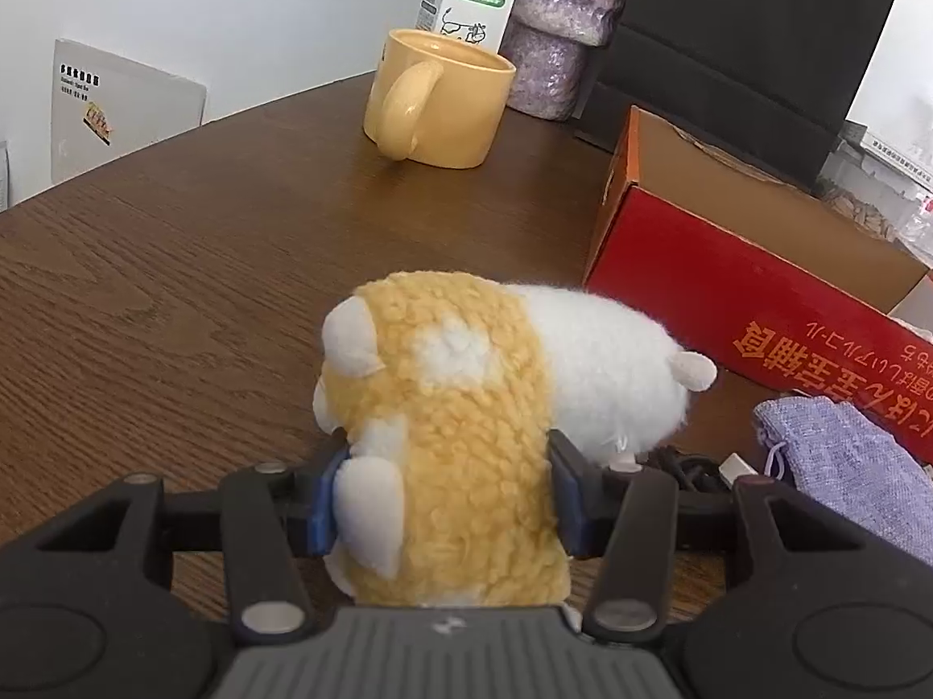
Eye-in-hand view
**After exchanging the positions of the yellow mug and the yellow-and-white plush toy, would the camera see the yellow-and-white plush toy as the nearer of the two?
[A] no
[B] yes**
A

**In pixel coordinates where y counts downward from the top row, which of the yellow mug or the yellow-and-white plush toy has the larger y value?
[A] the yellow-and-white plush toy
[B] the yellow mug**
A

